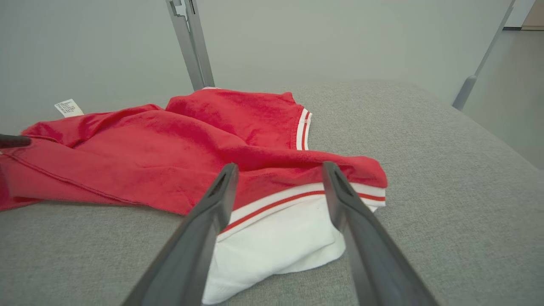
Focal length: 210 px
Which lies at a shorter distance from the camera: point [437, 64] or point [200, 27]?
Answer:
Point [200, 27]
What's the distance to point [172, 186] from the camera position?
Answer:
19.7 cm
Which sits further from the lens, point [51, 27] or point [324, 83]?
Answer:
Point [51, 27]
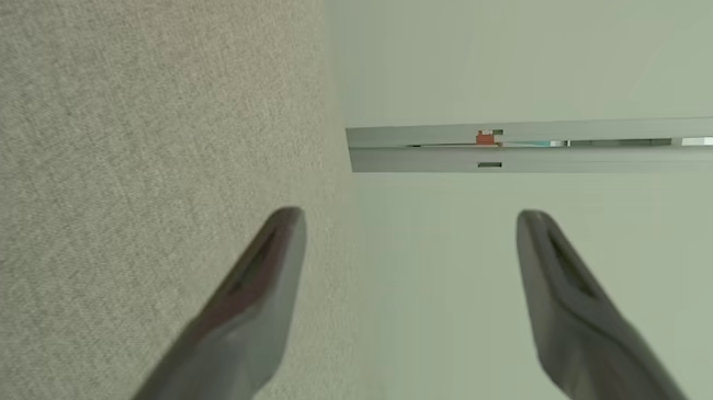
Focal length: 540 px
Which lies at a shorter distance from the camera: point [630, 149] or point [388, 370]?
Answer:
Point [630, 149]
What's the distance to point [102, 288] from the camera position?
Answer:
17.7 cm
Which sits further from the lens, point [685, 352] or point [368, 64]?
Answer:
Point [685, 352]
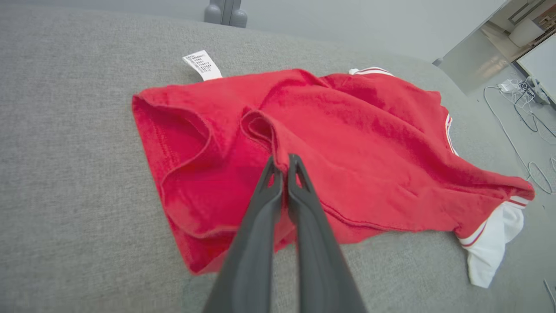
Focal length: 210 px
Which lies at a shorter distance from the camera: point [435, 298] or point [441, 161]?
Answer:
Point [435, 298]
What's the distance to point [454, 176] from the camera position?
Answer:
25.5 cm
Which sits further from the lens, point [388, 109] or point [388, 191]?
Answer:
Point [388, 109]
